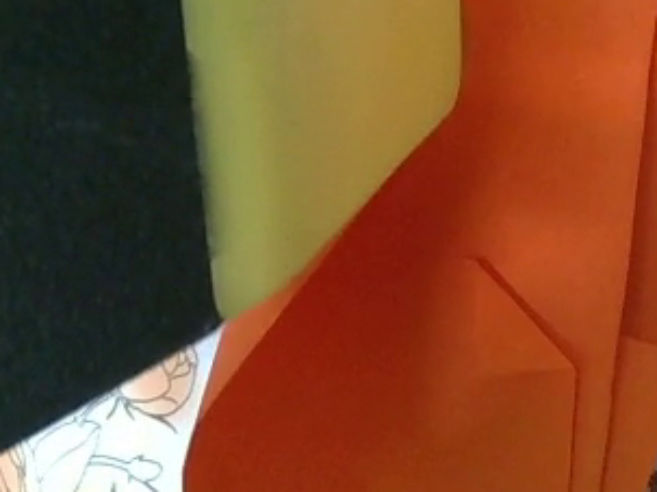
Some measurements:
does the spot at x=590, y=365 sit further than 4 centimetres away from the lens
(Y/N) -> Y
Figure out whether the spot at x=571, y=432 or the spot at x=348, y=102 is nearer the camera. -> the spot at x=348, y=102
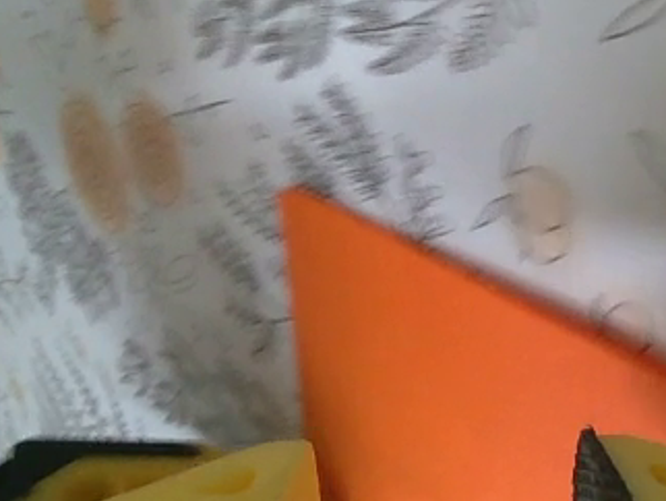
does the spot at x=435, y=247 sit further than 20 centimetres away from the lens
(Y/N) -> N
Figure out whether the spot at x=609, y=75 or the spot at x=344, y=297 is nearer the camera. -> the spot at x=609, y=75
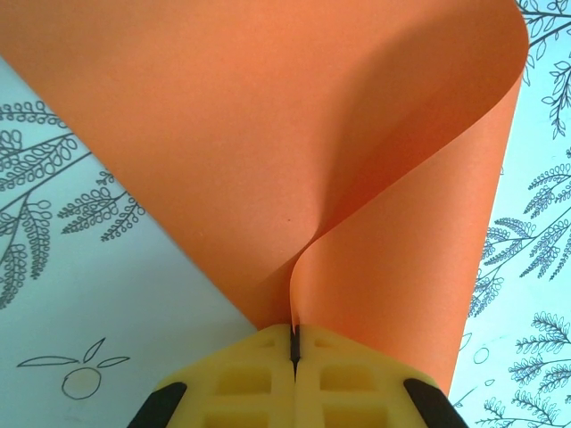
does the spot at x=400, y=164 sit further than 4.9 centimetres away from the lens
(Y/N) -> Y
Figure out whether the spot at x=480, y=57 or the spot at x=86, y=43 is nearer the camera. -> the spot at x=86, y=43
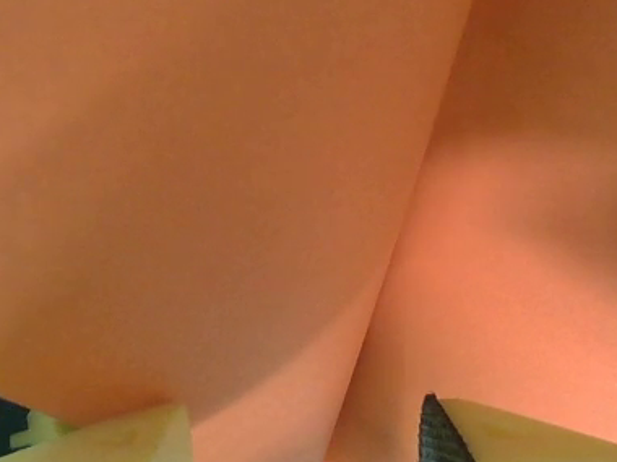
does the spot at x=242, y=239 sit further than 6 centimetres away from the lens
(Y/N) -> Y
